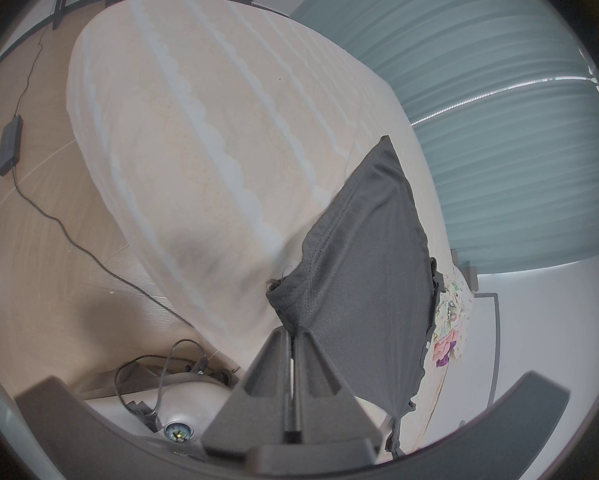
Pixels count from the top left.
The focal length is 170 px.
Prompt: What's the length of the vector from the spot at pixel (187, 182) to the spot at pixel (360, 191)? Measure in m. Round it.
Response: 0.18m.

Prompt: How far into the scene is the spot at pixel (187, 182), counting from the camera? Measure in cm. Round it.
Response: 10cm.

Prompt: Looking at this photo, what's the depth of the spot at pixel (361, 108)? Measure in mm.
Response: 310mm.

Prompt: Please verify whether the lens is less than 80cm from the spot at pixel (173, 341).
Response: Yes.

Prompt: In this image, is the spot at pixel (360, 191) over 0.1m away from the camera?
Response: Yes.

